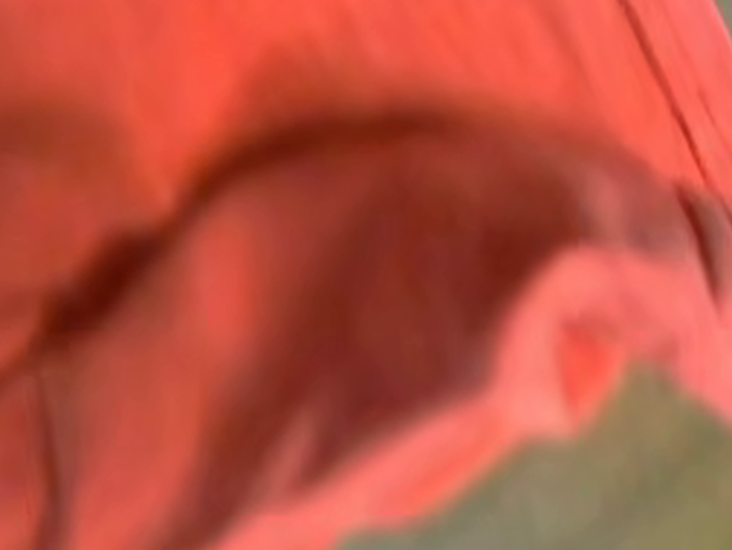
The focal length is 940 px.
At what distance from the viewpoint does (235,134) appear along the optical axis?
191 mm

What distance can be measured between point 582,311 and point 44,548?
14.8 centimetres

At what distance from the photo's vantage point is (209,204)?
0.197 m

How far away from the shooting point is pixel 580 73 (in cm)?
17.9

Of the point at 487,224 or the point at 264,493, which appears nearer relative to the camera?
the point at 487,224

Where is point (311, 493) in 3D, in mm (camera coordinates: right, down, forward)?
(-13, 52, 222)

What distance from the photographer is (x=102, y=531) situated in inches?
9.26

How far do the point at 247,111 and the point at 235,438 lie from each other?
0.079 meters

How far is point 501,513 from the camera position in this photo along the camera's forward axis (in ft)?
0.741

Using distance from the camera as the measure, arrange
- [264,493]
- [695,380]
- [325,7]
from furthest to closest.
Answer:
1. [264,493]
2. [695,380]
3. [325,7]

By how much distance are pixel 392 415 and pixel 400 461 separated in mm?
13

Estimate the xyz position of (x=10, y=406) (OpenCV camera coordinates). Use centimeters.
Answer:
(-8.5, 3.1, 22.4)

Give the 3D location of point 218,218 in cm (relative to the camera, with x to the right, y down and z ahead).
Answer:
(-3.1, -1.2, 19.9)

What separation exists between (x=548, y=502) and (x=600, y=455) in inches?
0.70

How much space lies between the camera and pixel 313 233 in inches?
7.83

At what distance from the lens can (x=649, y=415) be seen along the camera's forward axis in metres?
0.210

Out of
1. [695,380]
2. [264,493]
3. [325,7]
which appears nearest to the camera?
[325,7]

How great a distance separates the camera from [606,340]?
0.201 metres

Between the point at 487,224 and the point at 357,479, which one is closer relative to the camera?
the point at 487,224

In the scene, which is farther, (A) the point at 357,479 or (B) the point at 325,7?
(A) the point at 357,479

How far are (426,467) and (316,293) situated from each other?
5.0cm

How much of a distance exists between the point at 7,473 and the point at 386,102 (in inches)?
5.20

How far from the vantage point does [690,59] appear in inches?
6.89
